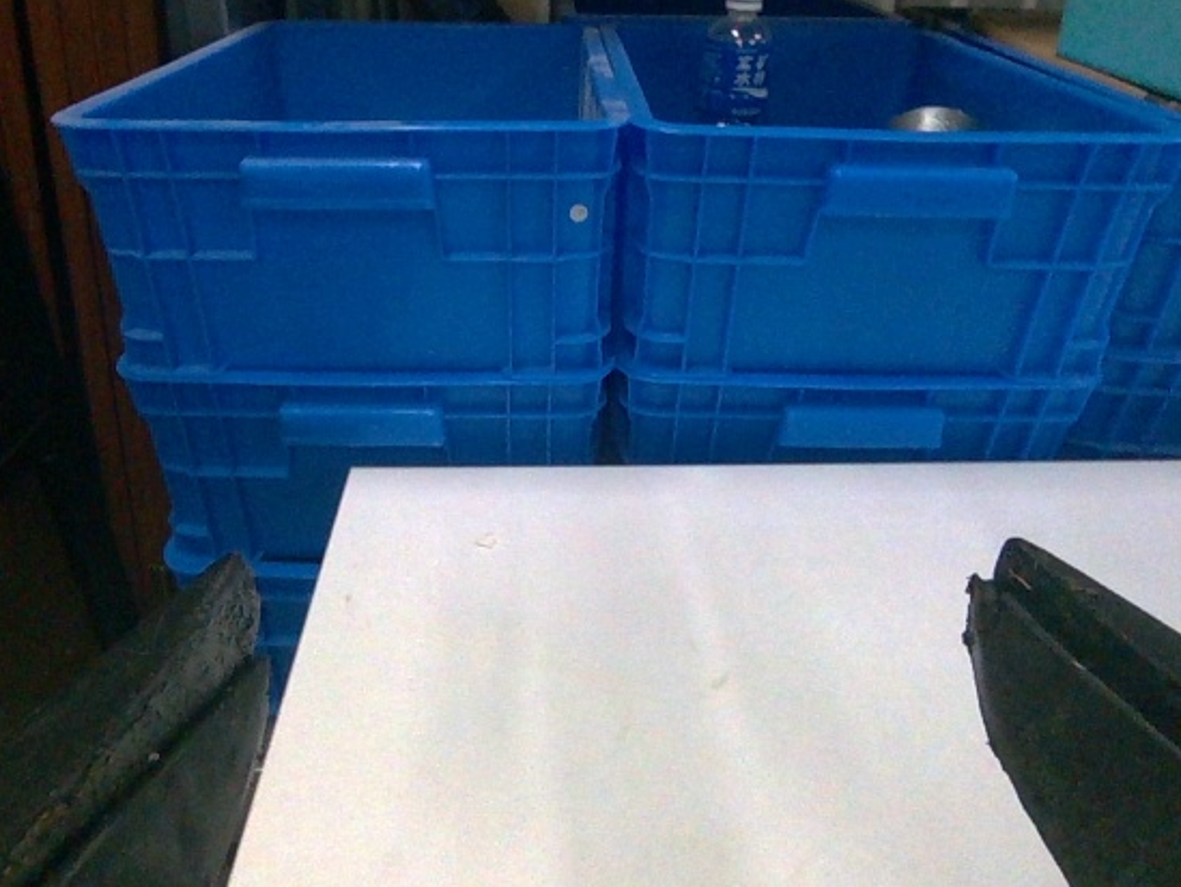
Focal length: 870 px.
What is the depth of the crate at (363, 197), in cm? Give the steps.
True span ~ 28.8 cm
Edge pixels: (90, 194), (611, 200)
Span in pixels = sqrt((611 - 90)**2 + (200 - 194)**2) = 521 px
Distance = focal length * true span / span in pixels = 870 * 28.8 / 521 = 48.1 cm
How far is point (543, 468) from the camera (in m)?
0.551
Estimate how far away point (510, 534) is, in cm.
49.7
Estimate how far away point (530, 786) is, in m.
0.359
